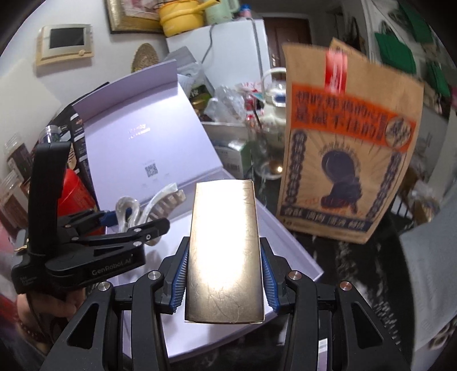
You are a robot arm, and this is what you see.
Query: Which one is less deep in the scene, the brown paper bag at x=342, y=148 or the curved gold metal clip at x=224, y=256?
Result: The curved gold metal clip is closest.
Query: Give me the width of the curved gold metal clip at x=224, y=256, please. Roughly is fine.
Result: I'd put it at 4 cm.
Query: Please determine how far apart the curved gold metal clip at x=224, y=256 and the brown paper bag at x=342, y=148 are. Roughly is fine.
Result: That's roughly 15 cm.
